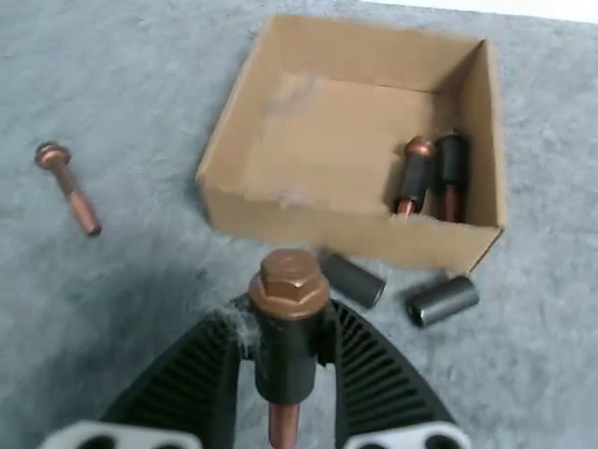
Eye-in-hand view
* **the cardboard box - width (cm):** 15.5
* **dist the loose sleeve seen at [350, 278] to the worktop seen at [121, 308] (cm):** 12.5
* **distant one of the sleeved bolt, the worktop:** worktop
